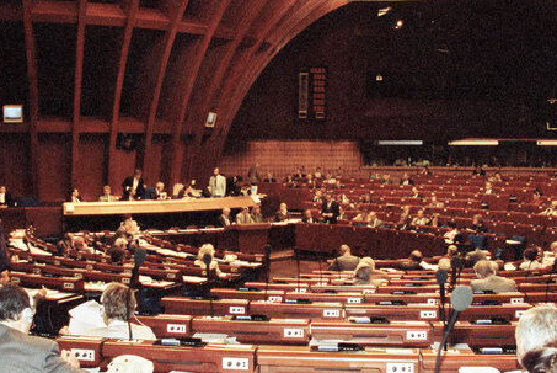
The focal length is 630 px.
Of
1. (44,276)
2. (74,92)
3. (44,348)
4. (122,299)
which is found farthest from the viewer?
(74,92)

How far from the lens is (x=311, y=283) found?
890 centimetres

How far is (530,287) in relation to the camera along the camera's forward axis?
7589mm

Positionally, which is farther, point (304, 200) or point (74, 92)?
point (304, 200)

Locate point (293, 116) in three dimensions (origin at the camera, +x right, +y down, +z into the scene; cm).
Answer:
(64, -307, 2756)

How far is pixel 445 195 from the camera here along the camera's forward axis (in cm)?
2138

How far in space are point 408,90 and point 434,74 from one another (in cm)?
140

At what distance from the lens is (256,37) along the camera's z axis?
68.7ft

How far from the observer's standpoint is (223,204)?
18.0 meters

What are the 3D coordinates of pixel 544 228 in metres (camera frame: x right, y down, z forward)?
(5.44, 0.85, 13.09)

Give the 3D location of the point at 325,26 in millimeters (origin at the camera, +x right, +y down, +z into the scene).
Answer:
(2036, -6977, 27405)

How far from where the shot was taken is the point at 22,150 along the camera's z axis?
19229 millimetres

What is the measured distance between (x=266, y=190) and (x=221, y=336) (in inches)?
745

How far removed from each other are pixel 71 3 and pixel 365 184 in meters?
12.8

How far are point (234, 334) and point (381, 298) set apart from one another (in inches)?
75.1

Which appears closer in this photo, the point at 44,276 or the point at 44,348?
the point at 44,348

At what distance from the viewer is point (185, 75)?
65.5ft

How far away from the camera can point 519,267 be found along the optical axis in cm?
1048

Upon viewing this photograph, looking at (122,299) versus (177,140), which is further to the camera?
(177,140)

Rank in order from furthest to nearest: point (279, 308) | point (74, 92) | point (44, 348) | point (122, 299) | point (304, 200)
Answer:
point (304, 200), point (74, 92), point (279, 308), point (122, 299), point (44, 348)

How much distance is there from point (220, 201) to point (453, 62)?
52.6 feet

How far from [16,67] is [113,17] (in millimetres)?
4202

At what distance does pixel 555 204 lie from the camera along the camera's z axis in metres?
16.5
